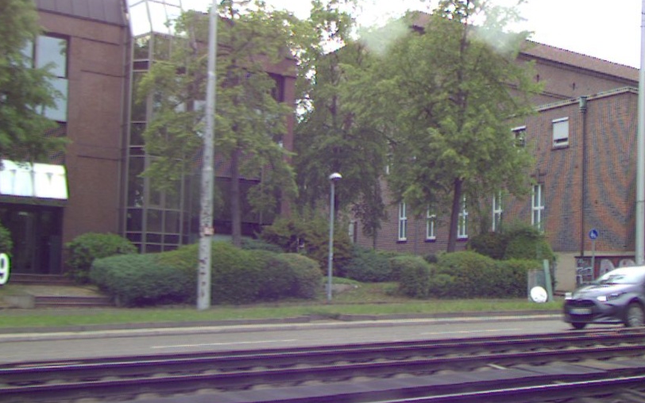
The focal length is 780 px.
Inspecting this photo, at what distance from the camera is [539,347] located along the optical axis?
11060mm

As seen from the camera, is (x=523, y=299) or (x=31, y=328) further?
(x=523, y=299)

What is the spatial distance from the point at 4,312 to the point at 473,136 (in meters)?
18.8

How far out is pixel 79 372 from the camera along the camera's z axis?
929cm

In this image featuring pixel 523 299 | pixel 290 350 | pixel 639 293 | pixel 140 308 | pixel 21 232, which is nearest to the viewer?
pixel 290 350

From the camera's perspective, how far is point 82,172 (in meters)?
30.3

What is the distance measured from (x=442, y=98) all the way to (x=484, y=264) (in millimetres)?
6539

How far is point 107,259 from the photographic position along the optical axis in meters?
23.0

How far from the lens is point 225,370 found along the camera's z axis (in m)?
8.69

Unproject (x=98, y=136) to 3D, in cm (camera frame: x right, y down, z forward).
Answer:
(-879, -241, 3070)

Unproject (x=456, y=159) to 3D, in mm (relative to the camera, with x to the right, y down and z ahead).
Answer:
(5054, -1509, 29833)

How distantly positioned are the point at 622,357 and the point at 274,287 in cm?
1602

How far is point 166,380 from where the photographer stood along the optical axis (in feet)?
27.3

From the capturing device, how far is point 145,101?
30.2 meters

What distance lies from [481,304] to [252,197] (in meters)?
10.0

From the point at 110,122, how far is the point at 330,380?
24.7m

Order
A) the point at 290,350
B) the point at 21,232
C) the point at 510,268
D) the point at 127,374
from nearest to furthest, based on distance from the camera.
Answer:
the point at 127,374, the point at 290,350, the point at 510,268, the point at 21,232

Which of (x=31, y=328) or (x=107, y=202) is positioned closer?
(x=31, y=328)

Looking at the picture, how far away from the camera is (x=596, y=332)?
543 inches

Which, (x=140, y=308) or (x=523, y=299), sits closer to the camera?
(x=140, y=308)

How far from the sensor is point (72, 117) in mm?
30169

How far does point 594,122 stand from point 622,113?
5.27ft

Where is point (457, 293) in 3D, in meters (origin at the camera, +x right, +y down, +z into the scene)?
(4.18, 2.77, 24.33)
